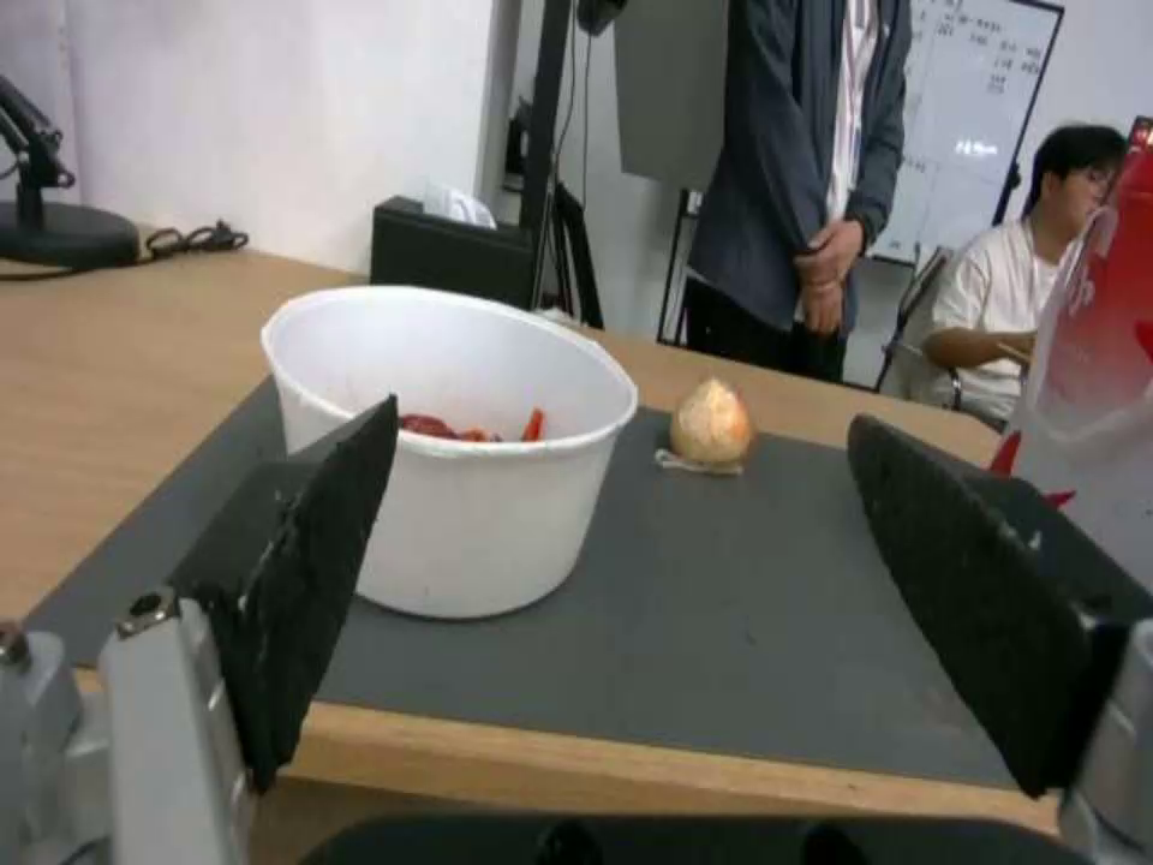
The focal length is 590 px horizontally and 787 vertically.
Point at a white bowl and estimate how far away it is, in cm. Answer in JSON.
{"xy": [482, 524], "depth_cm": 29.9}
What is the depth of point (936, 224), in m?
2.941
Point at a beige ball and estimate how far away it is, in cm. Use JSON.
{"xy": [710, 434], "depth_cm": 54.3}
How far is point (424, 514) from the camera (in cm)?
29.0
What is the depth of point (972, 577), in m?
0.091
